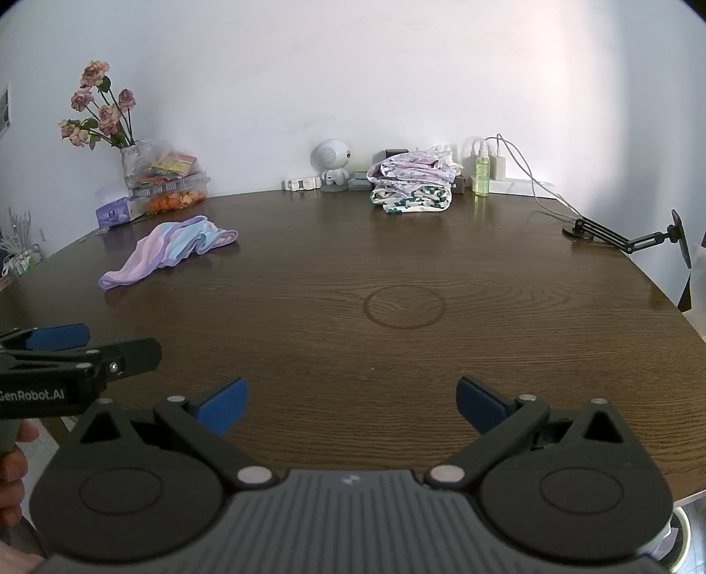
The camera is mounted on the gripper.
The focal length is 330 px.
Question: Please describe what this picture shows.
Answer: An open gripper with blue pads faces a dark brown wooden table bearing a crumpled pastel cloth, a stack of folded fabrics, a green bottle, a small white figurine, flowers in a vase and a black jointed arm, with a second gripper partly visible at the left and a pale wall behind.

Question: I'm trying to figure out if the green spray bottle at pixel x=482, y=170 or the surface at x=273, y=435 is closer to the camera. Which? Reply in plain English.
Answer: Checking the green spray bottle at pixel x=482, y=170 against the surface at x=273, y=435, the one with less depth is the surface at x=273, y=435.

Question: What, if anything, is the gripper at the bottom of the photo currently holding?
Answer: Nothing; its jaws are empty.

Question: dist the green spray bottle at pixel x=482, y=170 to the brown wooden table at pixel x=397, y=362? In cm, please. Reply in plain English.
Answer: The estimated distance from the brown wooden table at pixel x=397, y=362 to the green spray bottle at pixel x=482, y=170 is 58.7 cm.

